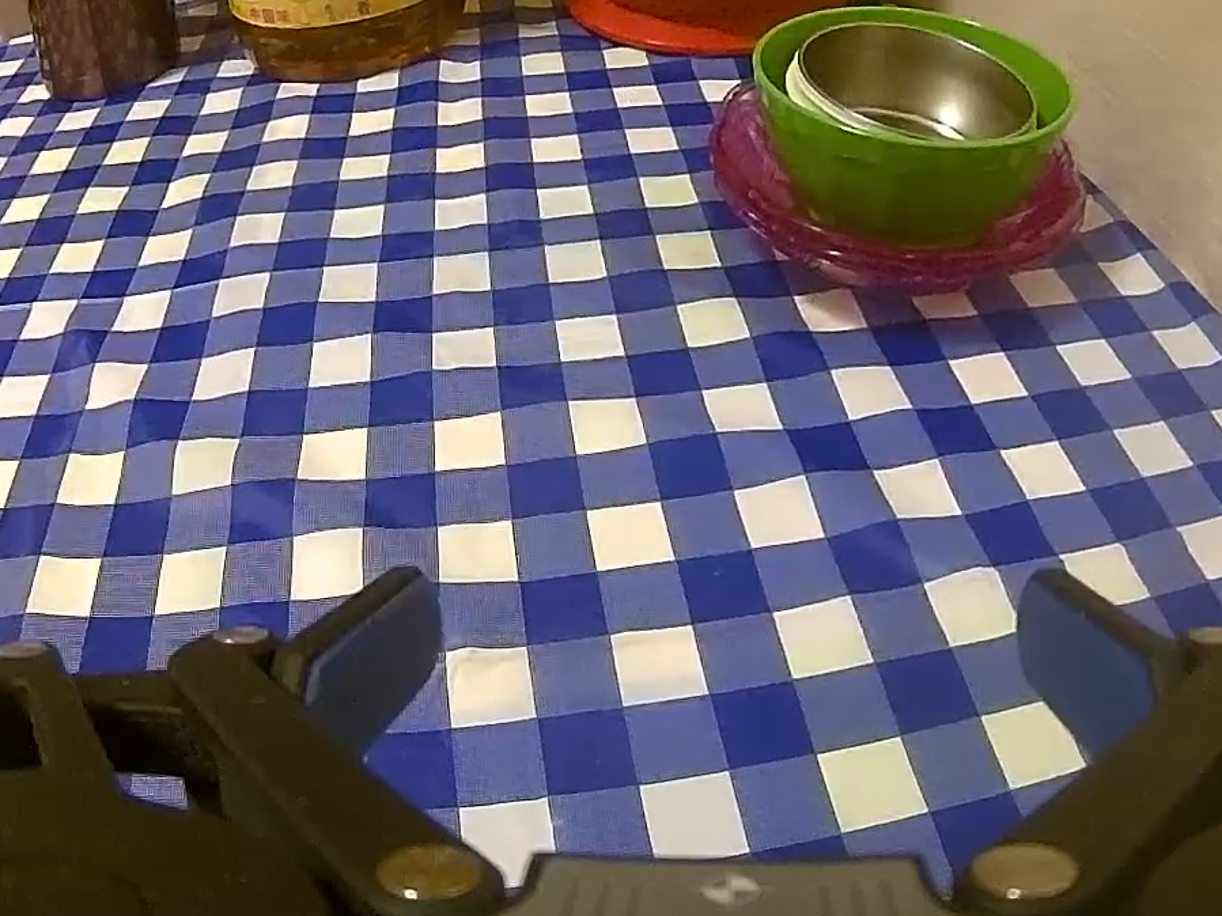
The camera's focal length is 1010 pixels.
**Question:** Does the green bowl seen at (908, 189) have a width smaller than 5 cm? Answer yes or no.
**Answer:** no

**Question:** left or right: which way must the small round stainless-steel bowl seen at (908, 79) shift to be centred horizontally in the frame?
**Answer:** left

